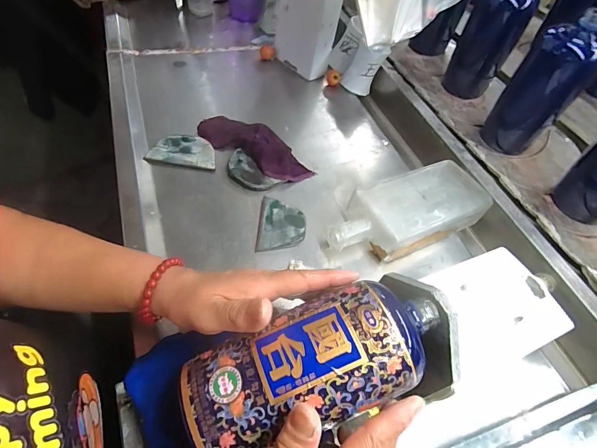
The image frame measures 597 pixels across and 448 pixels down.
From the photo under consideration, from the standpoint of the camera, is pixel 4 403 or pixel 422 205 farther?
pixel 422 205

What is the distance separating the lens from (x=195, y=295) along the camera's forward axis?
26.0 centimetres

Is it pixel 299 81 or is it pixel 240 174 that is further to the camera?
pixel 299 81

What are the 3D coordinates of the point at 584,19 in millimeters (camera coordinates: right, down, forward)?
(347, -249, 455)

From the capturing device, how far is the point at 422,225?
0.437 meters

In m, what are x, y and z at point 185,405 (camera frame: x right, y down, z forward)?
(-0.073, 0.117, 0.224)

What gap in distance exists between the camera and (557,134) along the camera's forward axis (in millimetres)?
604

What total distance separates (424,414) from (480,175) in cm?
33.0

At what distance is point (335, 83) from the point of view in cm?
67.1

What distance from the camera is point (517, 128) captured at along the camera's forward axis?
56.6 cm

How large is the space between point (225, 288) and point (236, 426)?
0.091 metres

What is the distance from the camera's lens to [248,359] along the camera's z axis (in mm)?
234

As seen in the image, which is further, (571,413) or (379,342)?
(571,413)

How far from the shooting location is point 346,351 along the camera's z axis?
0.756 ft

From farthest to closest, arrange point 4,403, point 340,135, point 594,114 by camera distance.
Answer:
point 594,114 → point 340,135 → point 4,403

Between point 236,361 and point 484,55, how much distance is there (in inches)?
25.07

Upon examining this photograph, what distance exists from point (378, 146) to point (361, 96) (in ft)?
0.495

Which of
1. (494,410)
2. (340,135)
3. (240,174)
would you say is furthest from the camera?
(340,135)

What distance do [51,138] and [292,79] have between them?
1.096m

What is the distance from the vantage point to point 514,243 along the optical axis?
19.57 inches

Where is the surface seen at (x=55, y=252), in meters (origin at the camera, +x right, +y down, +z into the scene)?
(-0.209, 0.024, 0.292)

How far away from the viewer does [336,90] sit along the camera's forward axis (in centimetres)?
67.6

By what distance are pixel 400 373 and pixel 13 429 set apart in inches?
9.30
